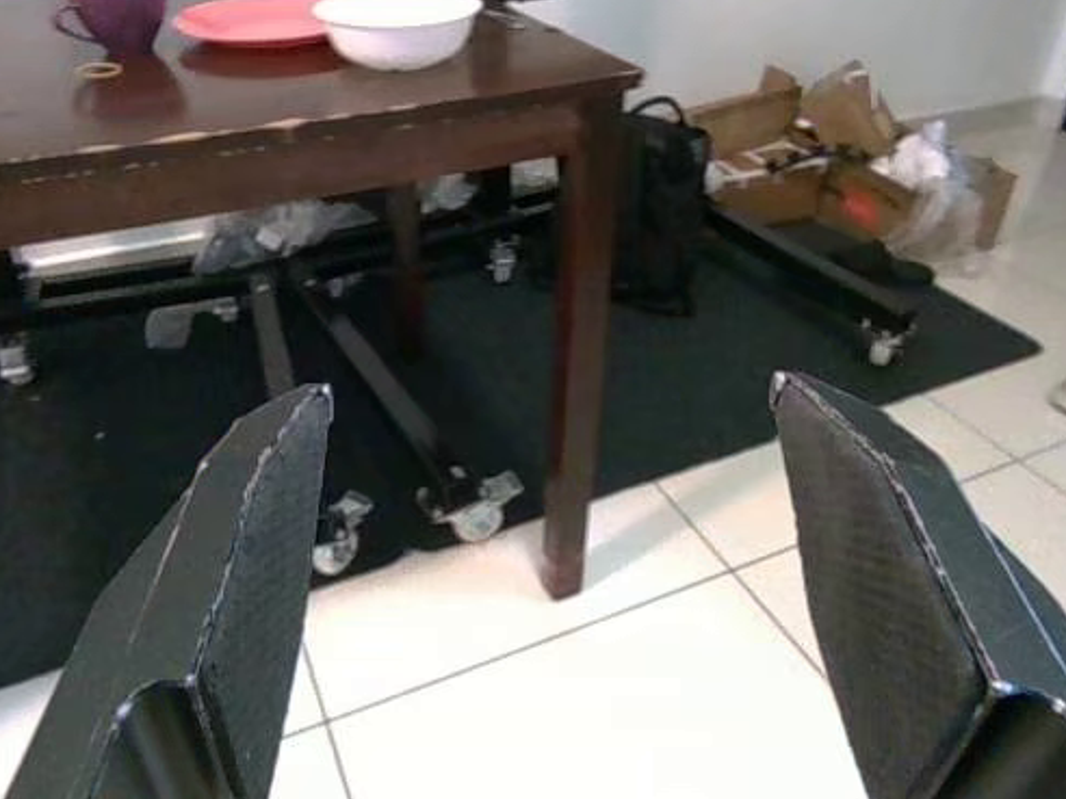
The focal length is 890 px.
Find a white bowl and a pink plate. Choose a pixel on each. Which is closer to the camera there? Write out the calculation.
White bowl: pixel (365, 35), depth ≈ 72.4 cm
Pink plate: pixel (258, 20), depth ≈ 88.1 cm
Comparison: 72.4 < 88.1
Closer to the camera: white bowl
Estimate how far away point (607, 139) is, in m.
0.749
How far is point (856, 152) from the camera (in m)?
1.757
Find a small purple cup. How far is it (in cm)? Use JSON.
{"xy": [118, 9], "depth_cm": 77.0}
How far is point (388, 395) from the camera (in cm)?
115.4
